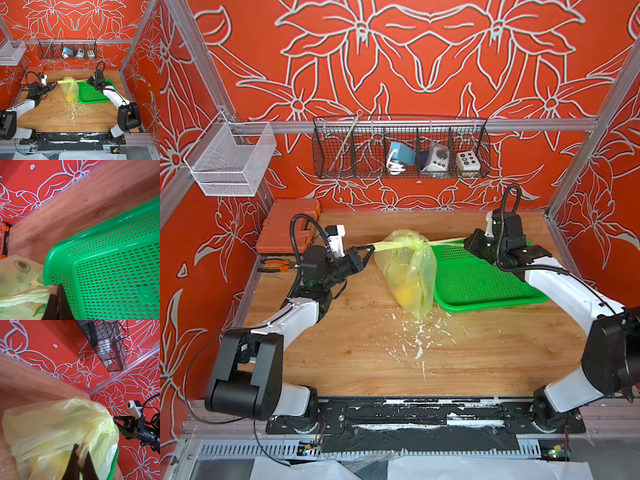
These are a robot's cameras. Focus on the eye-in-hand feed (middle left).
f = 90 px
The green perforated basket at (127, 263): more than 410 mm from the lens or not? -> no
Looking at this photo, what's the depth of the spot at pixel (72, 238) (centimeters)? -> 20.3 cm
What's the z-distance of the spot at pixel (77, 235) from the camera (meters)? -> 0.200 m
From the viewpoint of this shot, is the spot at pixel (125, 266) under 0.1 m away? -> no
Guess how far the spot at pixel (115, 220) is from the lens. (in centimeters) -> 18.8 cm
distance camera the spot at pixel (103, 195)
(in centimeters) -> 30.1 cm
